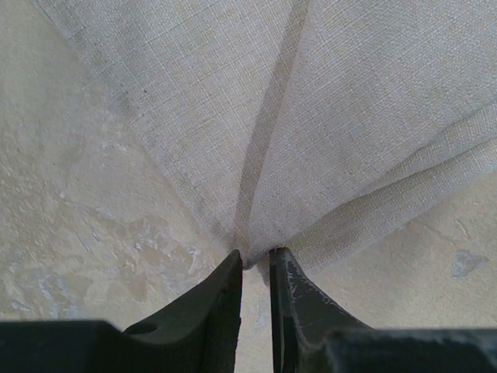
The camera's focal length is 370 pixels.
- What side-to-side motion aligns the claw with the cloth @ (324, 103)?
- 2.4 cm to the right
- how much further does the gripper need to advance to be level with the cloth
- 3.7 cm
